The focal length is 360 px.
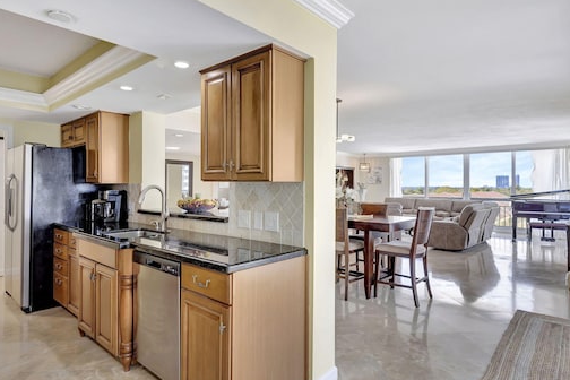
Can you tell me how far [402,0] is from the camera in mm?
2162

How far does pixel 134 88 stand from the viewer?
290 centimetres

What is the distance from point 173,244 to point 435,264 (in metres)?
4.73

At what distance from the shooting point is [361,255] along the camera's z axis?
6.75 m

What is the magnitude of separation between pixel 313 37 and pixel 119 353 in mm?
2449

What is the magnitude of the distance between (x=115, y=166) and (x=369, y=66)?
284 centimetres

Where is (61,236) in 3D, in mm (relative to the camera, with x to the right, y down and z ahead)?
(-2253, 470, 3614)

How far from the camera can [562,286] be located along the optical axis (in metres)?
4.56

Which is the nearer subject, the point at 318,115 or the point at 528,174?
the point at 318,115

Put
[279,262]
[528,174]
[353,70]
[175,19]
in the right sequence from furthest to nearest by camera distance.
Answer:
[528,174], [353,70], [279,262], [175,19]

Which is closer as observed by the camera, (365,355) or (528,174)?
(365,355)

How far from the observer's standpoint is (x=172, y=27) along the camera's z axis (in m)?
1.77

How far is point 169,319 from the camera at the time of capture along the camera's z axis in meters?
2.15

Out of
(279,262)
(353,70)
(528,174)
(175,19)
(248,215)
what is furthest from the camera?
(528,174)

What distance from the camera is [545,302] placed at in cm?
397

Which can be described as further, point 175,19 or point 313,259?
point 313,259

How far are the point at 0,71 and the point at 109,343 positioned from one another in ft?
10.3

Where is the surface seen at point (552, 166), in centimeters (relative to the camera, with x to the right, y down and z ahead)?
(696, -61, 936)

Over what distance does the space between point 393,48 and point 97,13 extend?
220cm

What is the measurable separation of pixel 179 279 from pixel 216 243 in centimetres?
42

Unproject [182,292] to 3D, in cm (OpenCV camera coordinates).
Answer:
(-58, 58, 206)

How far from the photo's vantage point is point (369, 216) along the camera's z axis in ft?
15.8

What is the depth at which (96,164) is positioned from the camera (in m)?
3.78
